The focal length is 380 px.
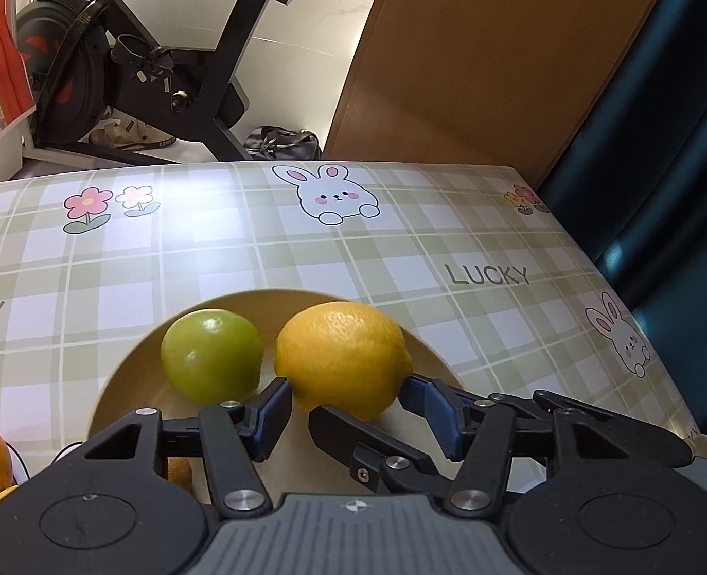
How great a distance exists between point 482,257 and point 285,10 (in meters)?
0.854

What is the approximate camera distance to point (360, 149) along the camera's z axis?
49.0cm

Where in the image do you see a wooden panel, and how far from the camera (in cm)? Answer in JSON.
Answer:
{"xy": [494, 51], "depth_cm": 36.8}

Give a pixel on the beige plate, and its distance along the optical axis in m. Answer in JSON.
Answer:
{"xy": [123, 386], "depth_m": 0.142}

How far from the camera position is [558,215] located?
0.480 metres

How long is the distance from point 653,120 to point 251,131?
97.1 centimetres

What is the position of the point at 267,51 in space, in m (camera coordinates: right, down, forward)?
(-0.225, -0.612, 0.858)

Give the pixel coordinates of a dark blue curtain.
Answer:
[700, 154]

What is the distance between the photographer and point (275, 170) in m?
0.305

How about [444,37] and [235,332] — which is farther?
[444,37]

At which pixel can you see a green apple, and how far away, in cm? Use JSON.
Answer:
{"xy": [211, 355], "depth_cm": 14.4}

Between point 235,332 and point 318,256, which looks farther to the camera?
point 318,256

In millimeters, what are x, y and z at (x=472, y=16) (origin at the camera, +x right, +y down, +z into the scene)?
(131, -303, 341)

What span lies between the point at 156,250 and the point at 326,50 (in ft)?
2.896

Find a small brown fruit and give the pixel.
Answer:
[180, 471]

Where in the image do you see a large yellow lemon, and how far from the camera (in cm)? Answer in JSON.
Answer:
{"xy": [345, 355], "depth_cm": 13.7}

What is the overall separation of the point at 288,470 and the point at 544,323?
225 mm

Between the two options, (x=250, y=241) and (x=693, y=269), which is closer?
(x=250, y=241)

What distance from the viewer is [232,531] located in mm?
51

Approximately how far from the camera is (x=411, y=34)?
0.368 m

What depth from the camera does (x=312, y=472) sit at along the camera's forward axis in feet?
0.530

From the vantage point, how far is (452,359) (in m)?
0.232

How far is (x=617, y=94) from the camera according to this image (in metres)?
0.354
